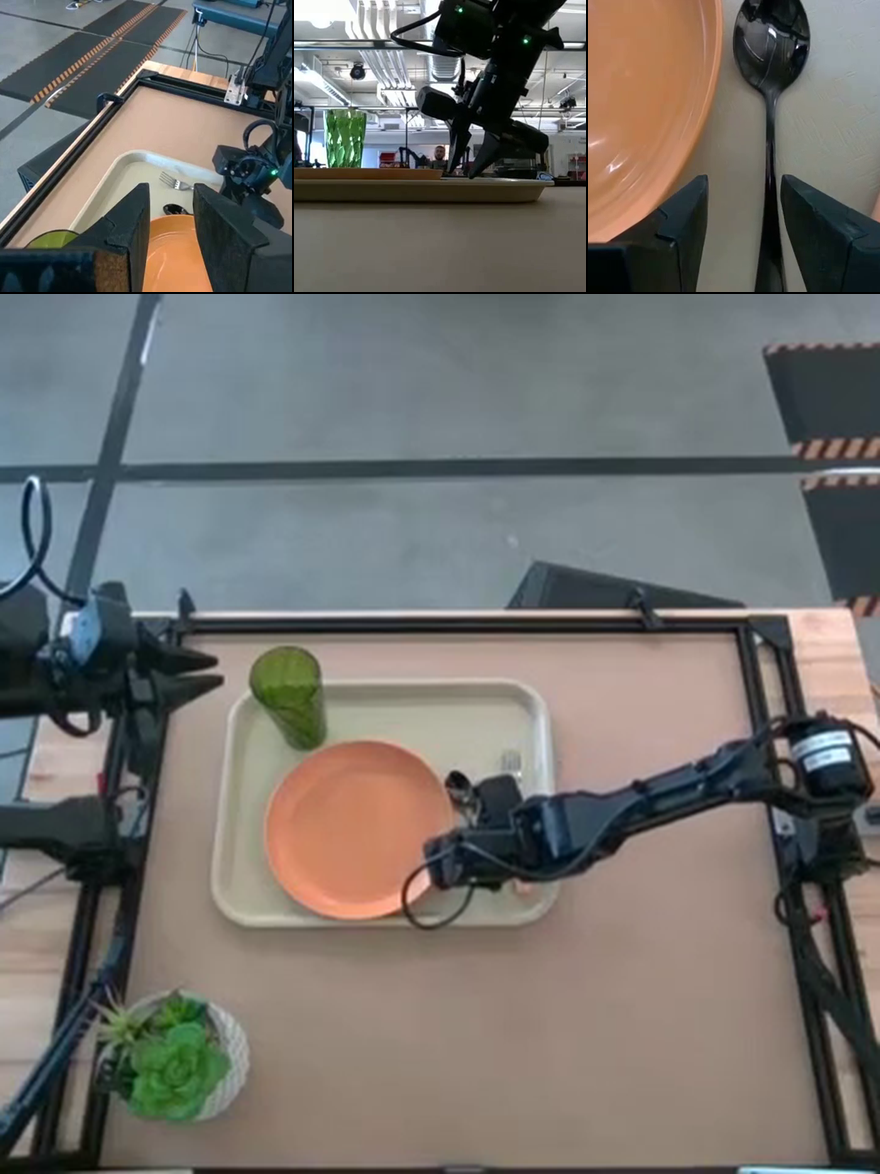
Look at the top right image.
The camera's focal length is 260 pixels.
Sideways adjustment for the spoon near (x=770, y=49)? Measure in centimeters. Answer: Right by 1.2 cm.
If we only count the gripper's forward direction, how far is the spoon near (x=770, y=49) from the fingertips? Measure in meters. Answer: About 0.045 m.
